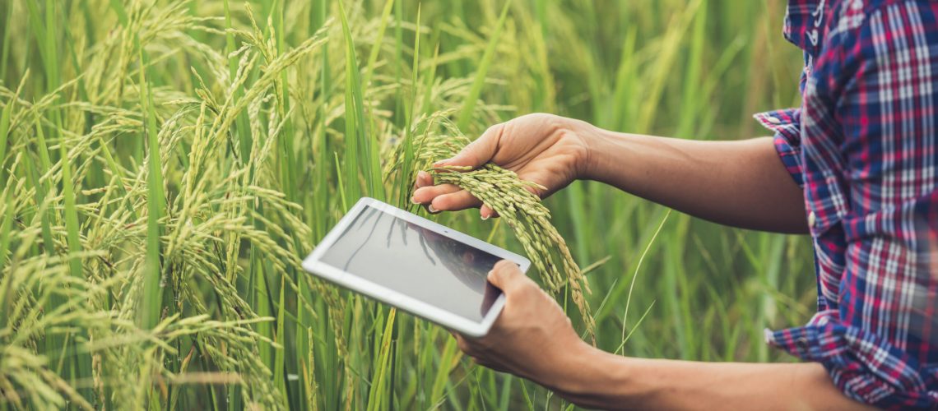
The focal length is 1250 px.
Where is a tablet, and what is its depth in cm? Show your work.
Pixel: (414, 265)
Opposite edges: (326, 237), (503, 297)
Apparent span = sqrt((503 - 326)**2 + (297 - 237)**2) = 187 px
Physical span ~ 20.5 cm
Distance from the camera = focal length * physical span / apparent span = 1250 * 20.5 / 187 = 137.0 cm
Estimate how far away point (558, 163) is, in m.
1.558
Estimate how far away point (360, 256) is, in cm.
135.2
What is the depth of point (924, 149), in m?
1.193
